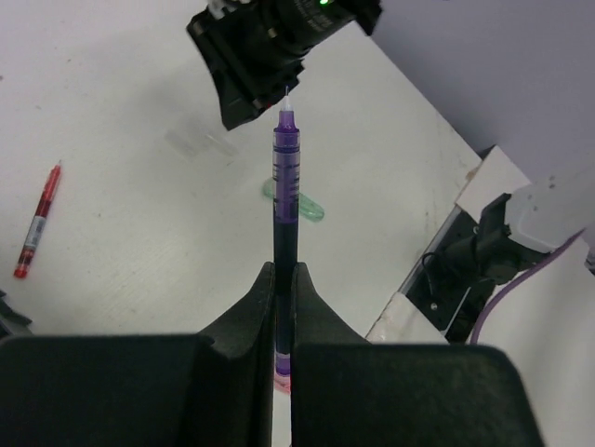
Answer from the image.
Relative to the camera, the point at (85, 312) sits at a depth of 339 millimeters.
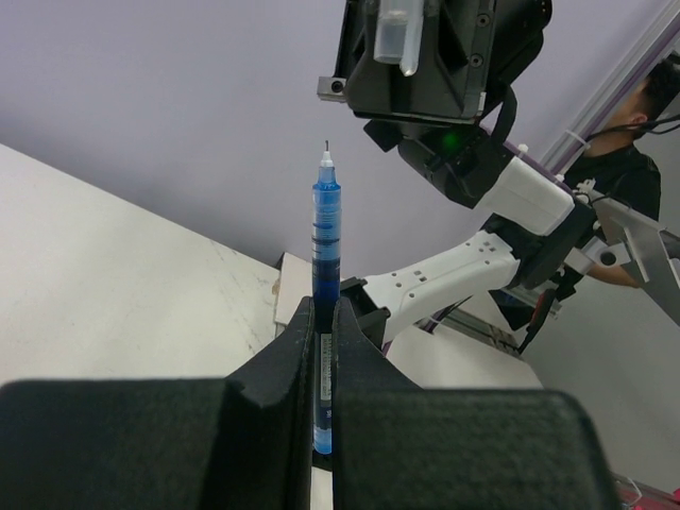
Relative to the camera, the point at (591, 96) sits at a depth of 642 millimeters.
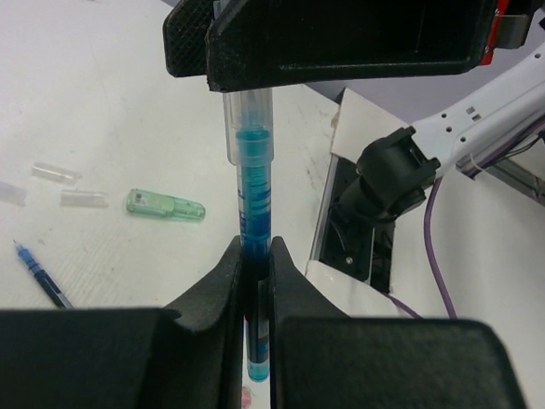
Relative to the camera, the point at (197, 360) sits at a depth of 56 millimeters.
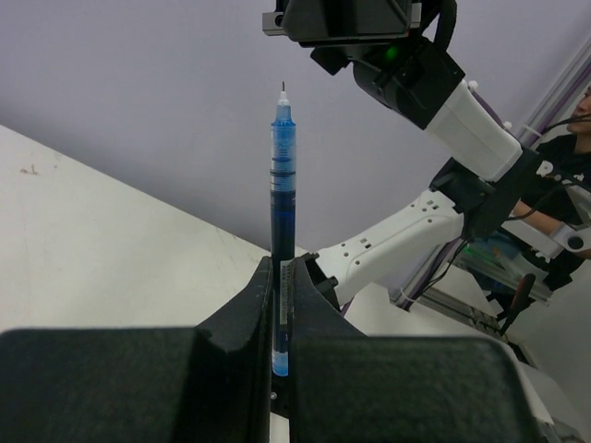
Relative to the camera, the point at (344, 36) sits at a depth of 169 millimeters.
